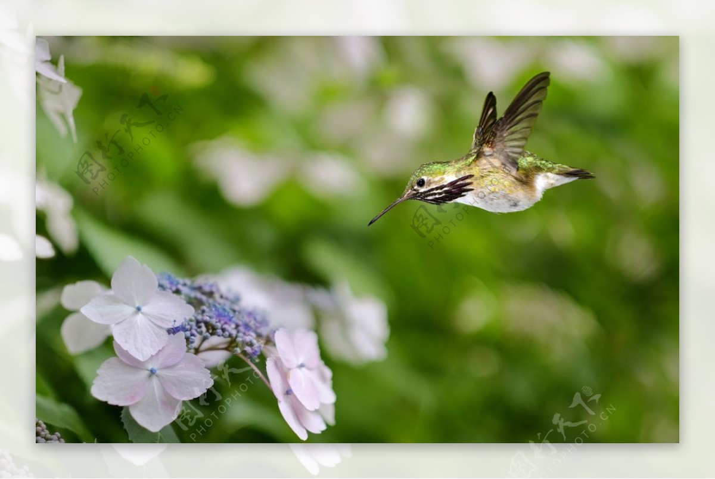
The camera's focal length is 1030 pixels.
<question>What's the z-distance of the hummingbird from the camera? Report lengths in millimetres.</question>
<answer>Roughly 365 millimetres from the viewpoint.</answer>
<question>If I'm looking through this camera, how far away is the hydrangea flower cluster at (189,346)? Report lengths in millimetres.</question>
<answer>The depth is 334 millimetres.</answer>
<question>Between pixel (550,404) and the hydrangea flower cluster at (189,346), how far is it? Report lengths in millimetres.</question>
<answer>That's roughly 141 millimetres.</answer>
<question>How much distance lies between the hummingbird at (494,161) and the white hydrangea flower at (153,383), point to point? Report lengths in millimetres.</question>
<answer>About 140 millimetres, straight-line.</answer>
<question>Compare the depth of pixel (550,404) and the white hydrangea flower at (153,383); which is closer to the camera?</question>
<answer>The white hydrangea flower at (153,383) is closest.</answer>
